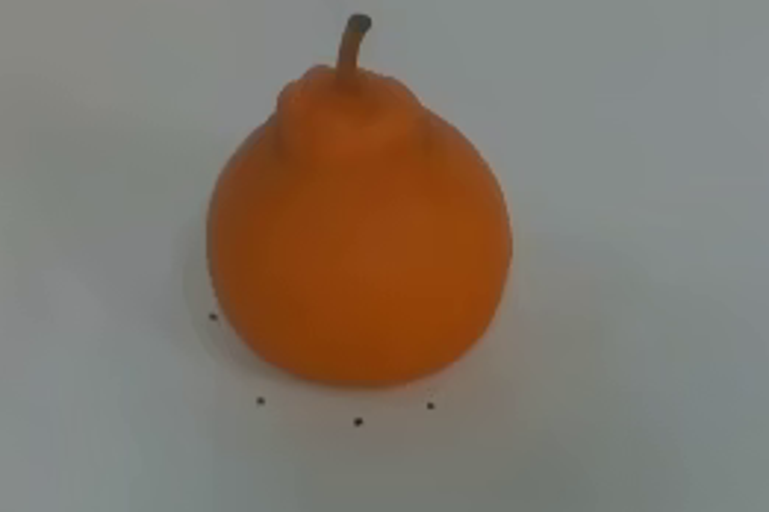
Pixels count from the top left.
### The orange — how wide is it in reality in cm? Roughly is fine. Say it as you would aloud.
Eight centimetres

